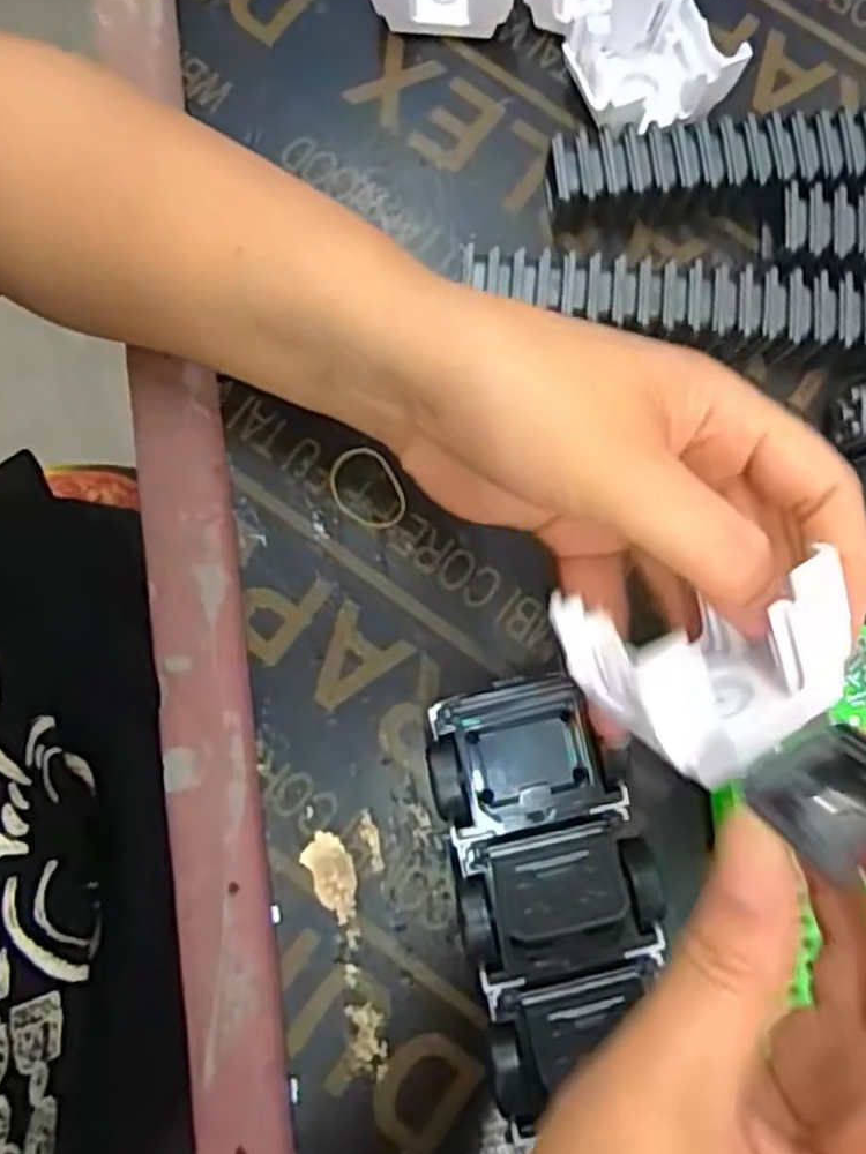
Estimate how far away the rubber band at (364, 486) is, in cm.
33.2
